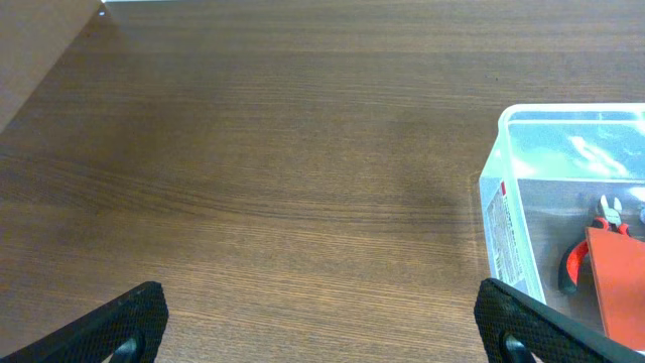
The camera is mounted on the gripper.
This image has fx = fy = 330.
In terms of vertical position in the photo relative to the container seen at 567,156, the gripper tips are further down.
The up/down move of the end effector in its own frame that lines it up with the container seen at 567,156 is 4.1 centimeters down.
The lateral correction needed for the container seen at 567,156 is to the right.
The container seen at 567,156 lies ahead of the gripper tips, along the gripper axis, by 21.7 centimeters.
